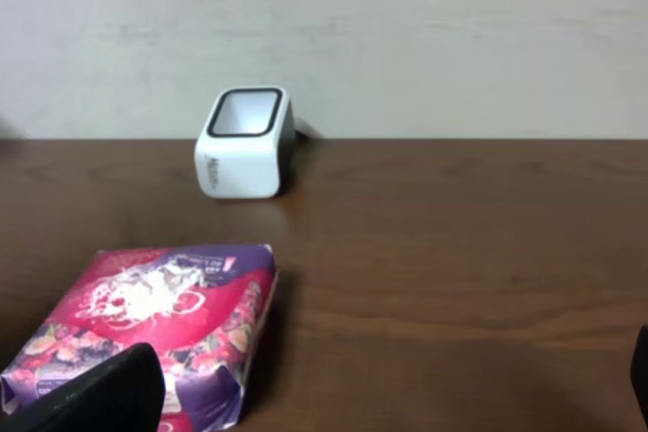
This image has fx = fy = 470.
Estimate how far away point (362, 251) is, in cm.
40.9
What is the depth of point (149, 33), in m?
0.573
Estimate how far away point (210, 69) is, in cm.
58.8
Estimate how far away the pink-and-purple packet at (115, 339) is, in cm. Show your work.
Real size: about 12.5 cm
Endpoints: (30, 339), (257, 339)
Apparent size = 257 - 30 = 227 px
Distance = focal length * real size / apparent size = 470 * 12.5 / 227 = 25.9 cm
